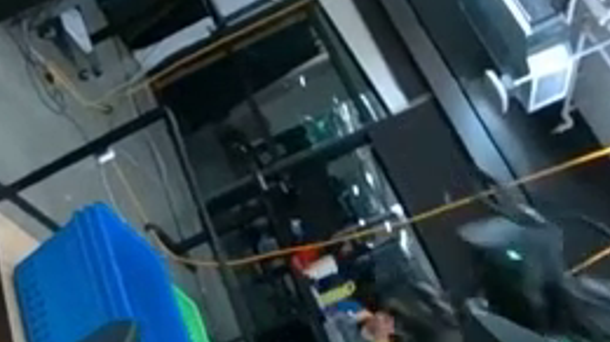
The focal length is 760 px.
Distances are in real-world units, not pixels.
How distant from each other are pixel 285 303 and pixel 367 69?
1.556m

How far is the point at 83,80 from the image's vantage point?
15.311 feet

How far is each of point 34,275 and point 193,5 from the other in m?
4.364

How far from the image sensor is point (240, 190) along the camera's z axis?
4733 millimetres

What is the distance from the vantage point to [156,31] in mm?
4723

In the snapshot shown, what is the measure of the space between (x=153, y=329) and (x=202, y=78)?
14.737ft

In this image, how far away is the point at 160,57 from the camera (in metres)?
4.943

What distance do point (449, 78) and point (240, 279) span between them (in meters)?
1.808

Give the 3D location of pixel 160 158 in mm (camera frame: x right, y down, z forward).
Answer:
(-1003, -86, 5179)

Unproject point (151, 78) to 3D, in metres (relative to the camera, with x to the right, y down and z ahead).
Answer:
(-1.012, -0.601, 4.930)

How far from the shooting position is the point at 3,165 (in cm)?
304.5

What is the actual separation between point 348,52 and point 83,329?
459.2cm

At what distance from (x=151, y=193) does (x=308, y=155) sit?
1.153m

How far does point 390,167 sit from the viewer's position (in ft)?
15.370

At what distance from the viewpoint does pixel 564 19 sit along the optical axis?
15.370 feet

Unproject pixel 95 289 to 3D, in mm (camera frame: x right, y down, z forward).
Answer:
(-122, 69, 428)

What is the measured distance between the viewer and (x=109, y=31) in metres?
4.579

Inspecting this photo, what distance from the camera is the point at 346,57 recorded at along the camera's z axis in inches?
193.43
